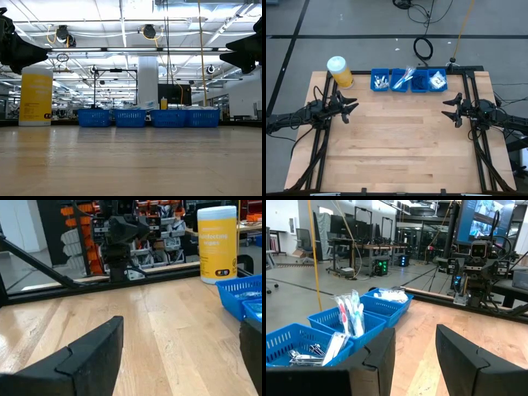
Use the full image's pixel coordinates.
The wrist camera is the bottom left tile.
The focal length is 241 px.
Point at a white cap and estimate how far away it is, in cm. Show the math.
Position in the image: (217, 213)
Edge pixels: (196, 215), (236, 211)
Apparent size = √((236 − 196)² + (215 − 211)²) = 40 px
Actual size ≈ 10.7 cm
Distance from the camera = focal length × actual size ÷ apparent size = 241 × 10.7 ÷ 40 = 64.5 cm
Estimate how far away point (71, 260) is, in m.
2.770
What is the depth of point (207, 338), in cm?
44.3
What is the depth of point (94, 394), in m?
0.072
